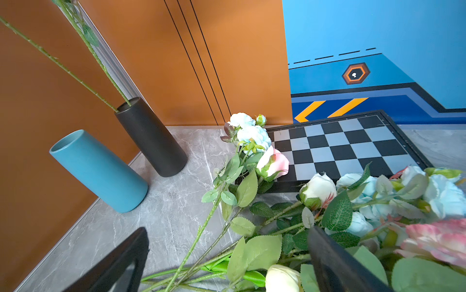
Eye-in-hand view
Q1. how far is the hand from the black vase located at (149, 134) at the finger tips
Options: 369 millimetres | 676 millimetres
A1. 369 millimetres

Q2. Work out how far left or right the teal vase located at (83, 155) is from the claw.
Options: right: 304 millimetres | left: 304 millimetres
A2. left: 304 millimetres

Q3. Operator question: is the pink rose located at (274, 163) on the right of the gripper?
Options: No | Yes
A3. Yes

Q4. how far in front of the tool tip is the pink rose located at (274, 163), along the approach
Options: 188 millimetres | 309 millimetres
A4. 188 millimetres

Q5. How far must I push the gripper forward so the fingertips line up with the teal vase located at (83, 155)?
Options: 368 millimetres | 228 millimetres
A5. 228 millimetres

